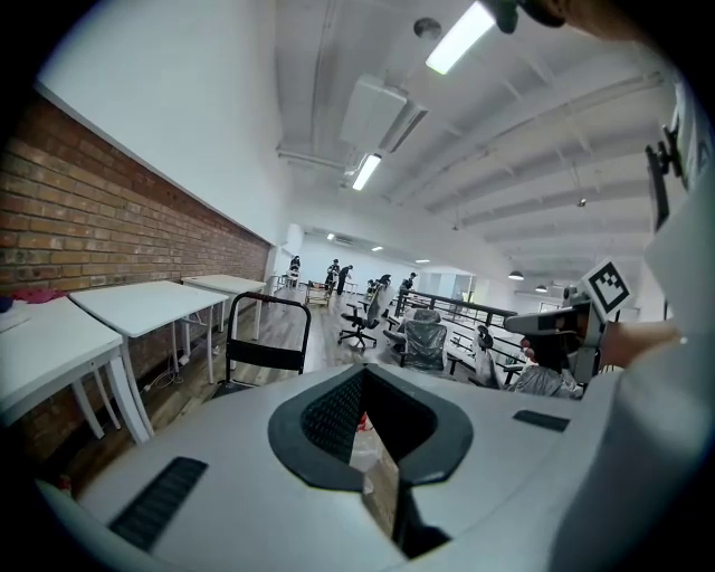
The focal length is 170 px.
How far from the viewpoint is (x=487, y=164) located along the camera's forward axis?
2.228 m

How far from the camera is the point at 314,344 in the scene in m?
2.258

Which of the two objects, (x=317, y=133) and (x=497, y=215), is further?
(x=497, y=215)

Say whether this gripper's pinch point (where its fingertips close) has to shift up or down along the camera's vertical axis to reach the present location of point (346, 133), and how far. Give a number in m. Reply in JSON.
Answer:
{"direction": "up", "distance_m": 1.873}

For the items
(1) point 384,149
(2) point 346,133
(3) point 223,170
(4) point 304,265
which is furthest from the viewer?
(4) point 304,265

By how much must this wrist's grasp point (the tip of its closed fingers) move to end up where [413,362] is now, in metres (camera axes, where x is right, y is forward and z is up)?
(0.595, 1.663, -0.833)

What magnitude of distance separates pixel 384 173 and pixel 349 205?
122.5 cm

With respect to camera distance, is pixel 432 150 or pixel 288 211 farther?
pixel 288 211

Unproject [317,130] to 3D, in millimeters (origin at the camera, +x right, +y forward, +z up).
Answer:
(-677, 2053, 2439)

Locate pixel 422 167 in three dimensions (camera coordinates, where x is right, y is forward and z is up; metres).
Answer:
(1.212, 2.797, 2.312)

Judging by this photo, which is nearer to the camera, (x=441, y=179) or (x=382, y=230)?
(x=441, y=179)

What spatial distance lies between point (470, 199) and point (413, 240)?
1.828 metres

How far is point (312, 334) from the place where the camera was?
2.619 metres

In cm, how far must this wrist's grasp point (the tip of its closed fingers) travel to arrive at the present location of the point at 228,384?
131.0

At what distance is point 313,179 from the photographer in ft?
11.711

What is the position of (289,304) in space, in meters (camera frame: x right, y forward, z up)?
(-0.445, 1.007, -0.123)

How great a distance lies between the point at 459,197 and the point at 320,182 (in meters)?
3.442

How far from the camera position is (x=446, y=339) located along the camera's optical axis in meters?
1.858

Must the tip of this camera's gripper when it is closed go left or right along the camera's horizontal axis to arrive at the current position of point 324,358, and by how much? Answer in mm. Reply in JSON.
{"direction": "left", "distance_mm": 458}

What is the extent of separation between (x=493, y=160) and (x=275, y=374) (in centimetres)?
439.9

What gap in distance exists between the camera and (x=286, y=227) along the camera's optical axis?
12.418ft

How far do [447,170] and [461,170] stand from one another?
35.8cm

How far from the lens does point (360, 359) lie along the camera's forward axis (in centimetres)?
212.7

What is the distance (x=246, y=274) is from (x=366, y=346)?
239.8 cm

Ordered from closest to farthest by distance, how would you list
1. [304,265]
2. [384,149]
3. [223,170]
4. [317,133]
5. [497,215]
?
[223,170] → [384,149] → [317,133] → [497,215] → [304,265]

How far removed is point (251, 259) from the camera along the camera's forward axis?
8.946 ft

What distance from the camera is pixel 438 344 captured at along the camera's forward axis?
5.962ft
